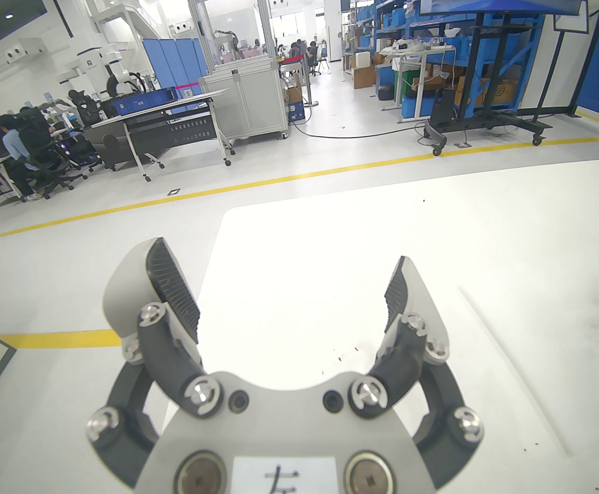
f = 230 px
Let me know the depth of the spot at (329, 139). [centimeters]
roughly 272 centimeters
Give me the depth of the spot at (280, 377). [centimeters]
roughly 26 centimeters
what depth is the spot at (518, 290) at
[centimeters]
roughly 28 centimeters
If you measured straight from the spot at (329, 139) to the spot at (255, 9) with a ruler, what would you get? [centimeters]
roughly 166 centimeters
